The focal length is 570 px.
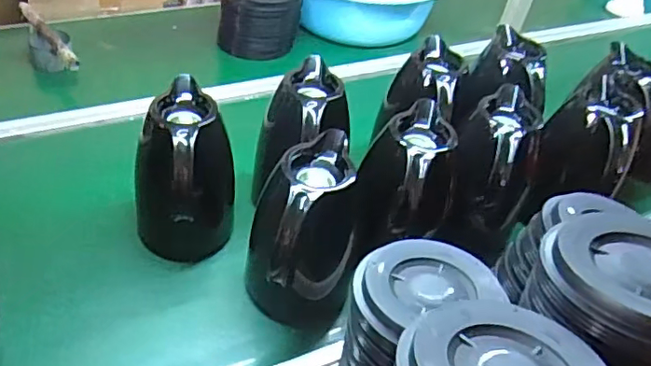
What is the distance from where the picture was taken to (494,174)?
2.264 ft

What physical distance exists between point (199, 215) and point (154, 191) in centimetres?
6.4

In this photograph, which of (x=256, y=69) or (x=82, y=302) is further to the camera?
(x=256, y=69)

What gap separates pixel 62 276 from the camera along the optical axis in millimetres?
652

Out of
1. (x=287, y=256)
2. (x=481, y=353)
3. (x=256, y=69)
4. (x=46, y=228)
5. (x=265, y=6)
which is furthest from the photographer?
(x=256, y=69)

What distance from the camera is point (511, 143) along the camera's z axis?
2.267 feet

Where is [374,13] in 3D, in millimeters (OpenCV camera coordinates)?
(103, -365, 1236)

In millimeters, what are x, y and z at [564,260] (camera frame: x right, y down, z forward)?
(156, 50, 395)

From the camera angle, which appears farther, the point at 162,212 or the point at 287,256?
the point at 162,212

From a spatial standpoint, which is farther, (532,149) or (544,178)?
(544,178)

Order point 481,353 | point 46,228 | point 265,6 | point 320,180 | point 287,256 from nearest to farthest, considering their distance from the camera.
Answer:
1. point 481,353
2. point 287,256
3. point 320,180
4. point 46,228
5. point 265,6

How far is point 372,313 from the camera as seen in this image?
17.79 inches

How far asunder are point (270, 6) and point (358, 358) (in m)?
0.79

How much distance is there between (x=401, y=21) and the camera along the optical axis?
1.25 meters

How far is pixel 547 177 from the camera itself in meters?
0.85

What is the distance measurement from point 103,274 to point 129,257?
0.04 m

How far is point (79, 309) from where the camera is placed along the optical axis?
25.25 inches

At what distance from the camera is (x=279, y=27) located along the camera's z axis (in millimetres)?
1128

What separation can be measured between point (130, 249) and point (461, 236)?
1.386 ft

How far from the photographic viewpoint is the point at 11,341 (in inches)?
23.23

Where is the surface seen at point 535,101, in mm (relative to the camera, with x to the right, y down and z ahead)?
(294, -116, 840)

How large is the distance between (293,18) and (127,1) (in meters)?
0.67

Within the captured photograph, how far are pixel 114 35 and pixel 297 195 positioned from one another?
2.521ft
